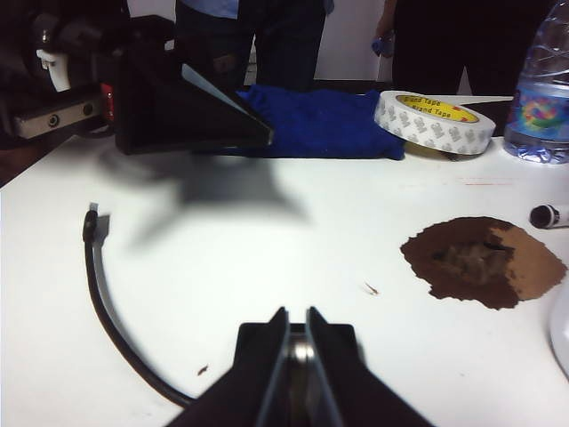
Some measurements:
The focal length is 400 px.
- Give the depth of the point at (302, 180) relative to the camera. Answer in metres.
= 0.332
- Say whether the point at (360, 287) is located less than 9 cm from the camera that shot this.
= No.
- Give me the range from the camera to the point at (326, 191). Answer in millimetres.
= 316
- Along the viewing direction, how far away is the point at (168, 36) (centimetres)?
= 24.2
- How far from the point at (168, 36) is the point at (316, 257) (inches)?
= 6.3
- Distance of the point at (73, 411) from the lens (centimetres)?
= 16.1
